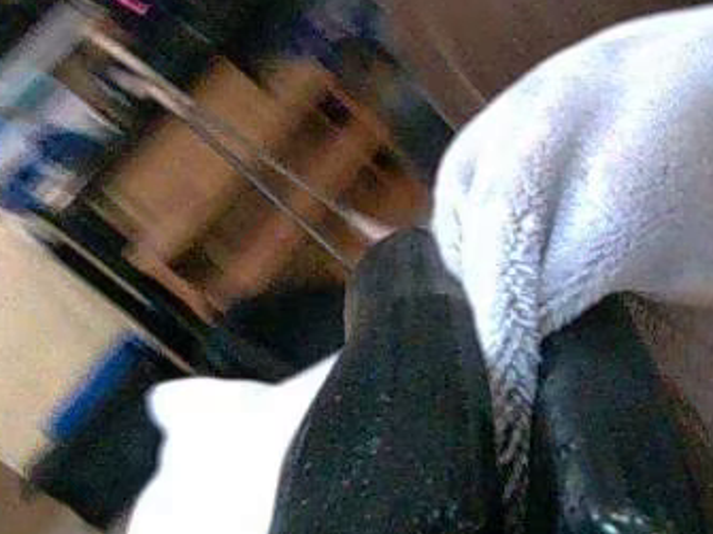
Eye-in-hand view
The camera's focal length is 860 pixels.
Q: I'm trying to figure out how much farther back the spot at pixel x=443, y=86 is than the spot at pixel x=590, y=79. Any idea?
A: The spot at pixel x=443, y=86 sits 23.1 in further back.
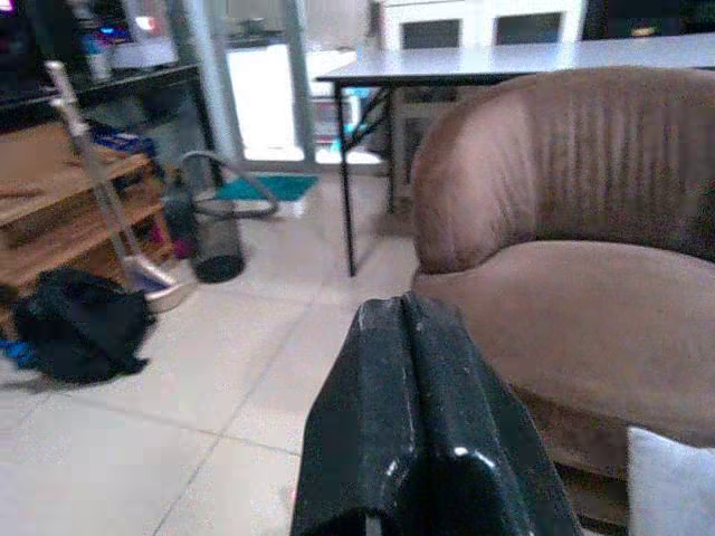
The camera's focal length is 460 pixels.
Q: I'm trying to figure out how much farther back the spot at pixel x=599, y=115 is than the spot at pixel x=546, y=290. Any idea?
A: The spot at pixel x=599, y=115 sits 5.7 in further back.
